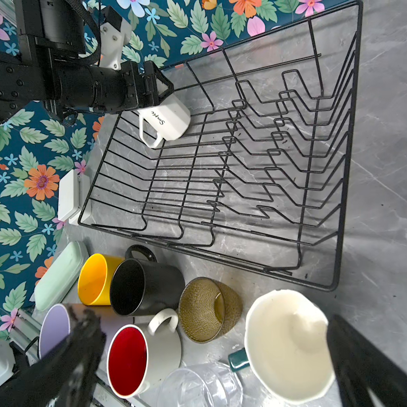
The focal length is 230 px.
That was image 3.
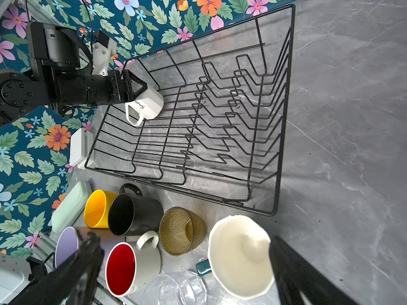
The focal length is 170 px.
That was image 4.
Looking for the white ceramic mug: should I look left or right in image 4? Left
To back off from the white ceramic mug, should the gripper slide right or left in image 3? Right
